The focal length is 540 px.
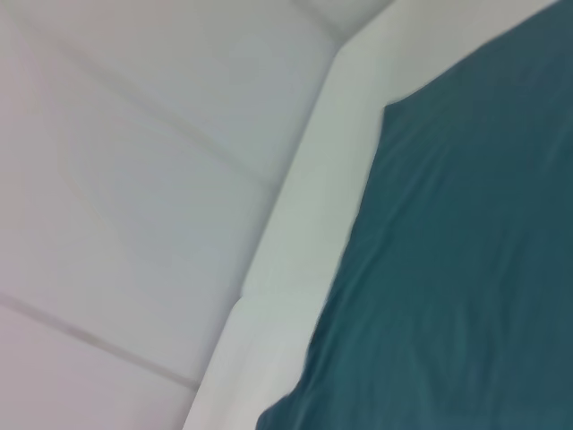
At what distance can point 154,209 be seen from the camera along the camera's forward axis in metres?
0.944

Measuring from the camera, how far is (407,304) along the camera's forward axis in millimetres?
536

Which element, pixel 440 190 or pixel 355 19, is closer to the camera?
pixel 440 190

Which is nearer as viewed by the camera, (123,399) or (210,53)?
(123,399)

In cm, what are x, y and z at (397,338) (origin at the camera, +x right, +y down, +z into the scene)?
(10.1, 11.6, 52.2)

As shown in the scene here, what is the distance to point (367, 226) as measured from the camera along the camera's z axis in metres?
0.684

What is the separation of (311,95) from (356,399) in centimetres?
76.9

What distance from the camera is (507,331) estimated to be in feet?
1.371

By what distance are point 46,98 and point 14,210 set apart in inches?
7.65

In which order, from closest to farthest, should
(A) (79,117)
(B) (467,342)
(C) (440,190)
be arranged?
(B) (467,342) → (C) (440,190) → (A) (79,117)

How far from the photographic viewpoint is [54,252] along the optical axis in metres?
0.851

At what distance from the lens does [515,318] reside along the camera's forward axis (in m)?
0.417

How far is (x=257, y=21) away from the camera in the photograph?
1.113 meters

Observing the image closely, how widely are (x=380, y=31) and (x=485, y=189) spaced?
1.984 ft

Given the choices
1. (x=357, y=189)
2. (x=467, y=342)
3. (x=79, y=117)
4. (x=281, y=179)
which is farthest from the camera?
(x=281, y=179)

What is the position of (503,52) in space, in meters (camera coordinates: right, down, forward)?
(0.244, -0.190, 0.631)

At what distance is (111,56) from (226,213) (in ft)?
1.115

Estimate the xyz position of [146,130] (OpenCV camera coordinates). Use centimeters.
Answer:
(-25.9, -15.4, 96.8)

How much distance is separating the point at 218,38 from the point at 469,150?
649 mm

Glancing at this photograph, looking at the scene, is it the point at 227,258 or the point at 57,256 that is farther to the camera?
the point at 227,258

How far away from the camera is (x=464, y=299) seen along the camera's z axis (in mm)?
474

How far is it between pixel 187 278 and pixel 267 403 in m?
0.329

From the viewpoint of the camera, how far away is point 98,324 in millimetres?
856
